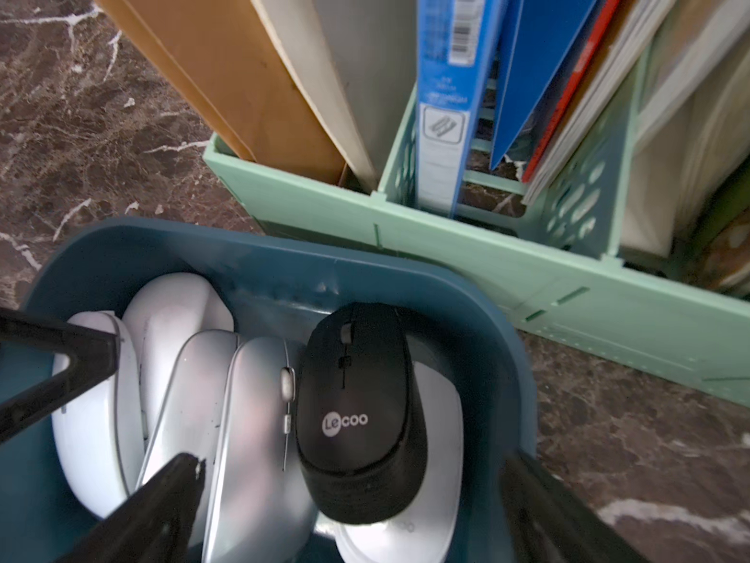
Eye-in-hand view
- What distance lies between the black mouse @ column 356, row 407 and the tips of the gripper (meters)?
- 0.038 meters
